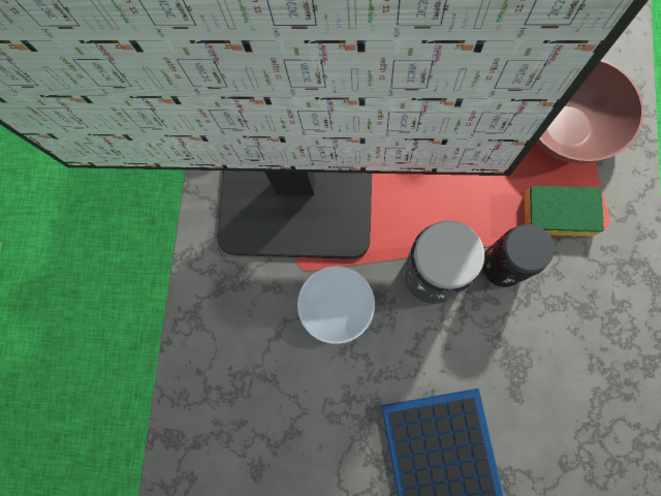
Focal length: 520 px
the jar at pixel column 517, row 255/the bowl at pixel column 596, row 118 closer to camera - the jar
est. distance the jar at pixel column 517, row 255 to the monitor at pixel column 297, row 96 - 322 mm
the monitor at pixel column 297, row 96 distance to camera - 449 mm
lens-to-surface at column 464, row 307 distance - 719 mm
